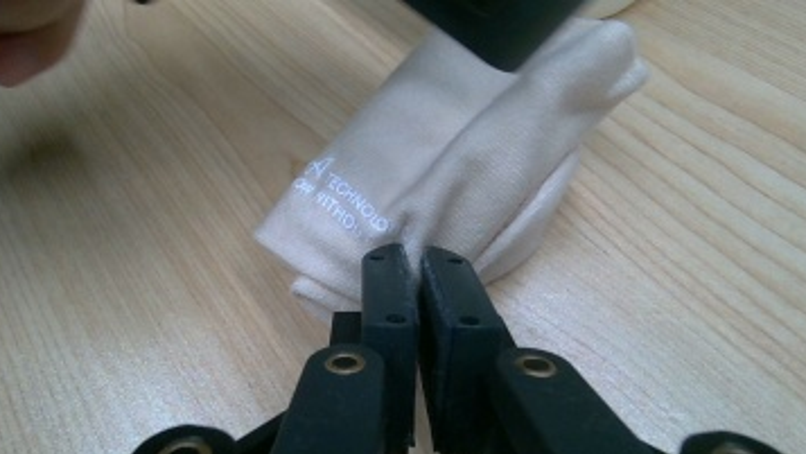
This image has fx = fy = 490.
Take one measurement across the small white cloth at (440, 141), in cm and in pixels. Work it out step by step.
Physical size: about 4.5 cm
Edge pixels: (382, 88), (540, 233)
Apparent size = sqrt((540 - 382)^2 + (233 - 88)^2) = 214 px
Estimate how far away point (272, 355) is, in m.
0.117
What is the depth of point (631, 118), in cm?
14.6
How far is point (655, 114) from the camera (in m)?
0.146
